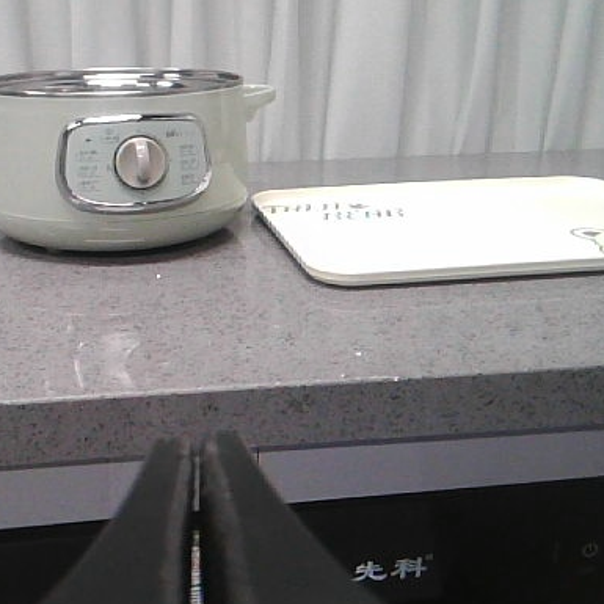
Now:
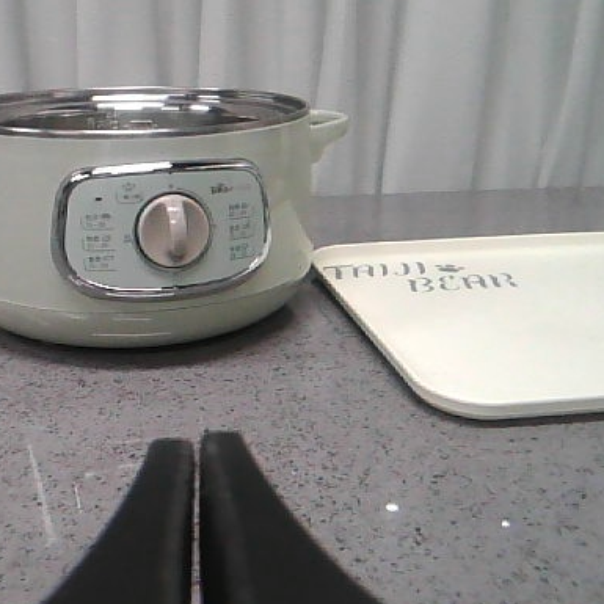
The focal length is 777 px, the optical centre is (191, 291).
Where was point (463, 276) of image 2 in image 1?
[366, 211]
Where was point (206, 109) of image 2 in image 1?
[169, 84]
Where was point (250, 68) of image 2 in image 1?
[213, 58]
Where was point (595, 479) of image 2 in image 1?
[410, 312]
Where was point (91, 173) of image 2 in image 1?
[82, 122]
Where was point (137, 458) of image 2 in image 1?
[115, 307]
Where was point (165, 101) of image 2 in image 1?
[139, 78]
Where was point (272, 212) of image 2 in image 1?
[212, 153]
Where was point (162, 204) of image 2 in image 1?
[132, 144]
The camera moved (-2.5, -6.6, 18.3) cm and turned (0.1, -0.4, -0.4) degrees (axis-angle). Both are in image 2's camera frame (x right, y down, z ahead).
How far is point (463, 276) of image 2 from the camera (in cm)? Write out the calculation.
In image 1: (366, 211)
Lens distortion: small
Without the rotation = (366, 211) rotated by (-0.1, 0.4, 0.4) degrees = (372, 213)
Shift in x = 372 − 463 = -91 px
Pixels from centre = 372 − 191 = 181 px
Depth = (focal length × move right − pixels from centre × move ahead) / shift = (777 × (-2.5) − 181 × 18.3) / (-91) = (-1942.5 − 3312.3) / (-91) = -5254.8 / (-91) = 57.7 cm
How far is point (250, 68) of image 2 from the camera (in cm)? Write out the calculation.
In image 1: (213, 58)
Lens distortion: small
Without the rotation = (213, 58) rotated by (-0.1, 0.4, 0.4) degrees = (220, 60)
Shift in x = 220 − 250 = -30 px
Pixels from centre = 220 − 191 = 29 px
Depth = (focal length × move right − pixels from centre × move ahead) / shift = (777 × (-2.5) − 29 × 18.3) / (-30) = (-1942.5 − 530.7) / (-30) = -2473.2 / (-30) = 82.4 cm
